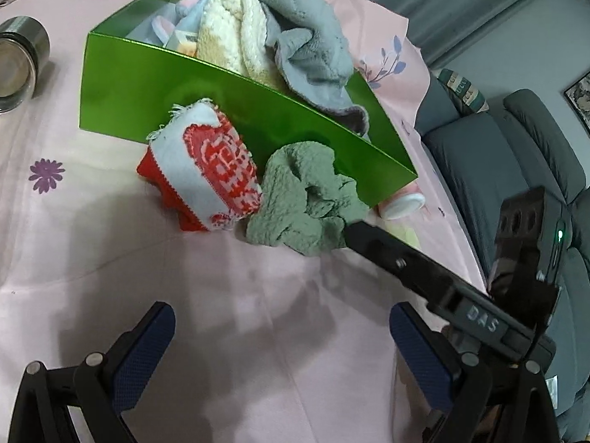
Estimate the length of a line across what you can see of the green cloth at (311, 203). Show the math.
Physical size ~ 7.2 cm
Endpoints: (297, 251), (329, 148)
Size in the image = sqrt((329 - 297)**2 + (251 - 148)**2) = 108 px
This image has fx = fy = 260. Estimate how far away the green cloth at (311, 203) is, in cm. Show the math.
Depth = focal length * physical size / size in the image = 260 * 7.2 / 108 = 17.3 cm
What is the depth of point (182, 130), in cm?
11.0
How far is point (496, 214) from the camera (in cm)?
66.0
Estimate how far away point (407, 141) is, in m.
0.543
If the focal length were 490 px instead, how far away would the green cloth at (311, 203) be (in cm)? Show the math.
Depth = focal length * physical size / size in the image = 490 * 7.2 / 108 = 32.7 cm
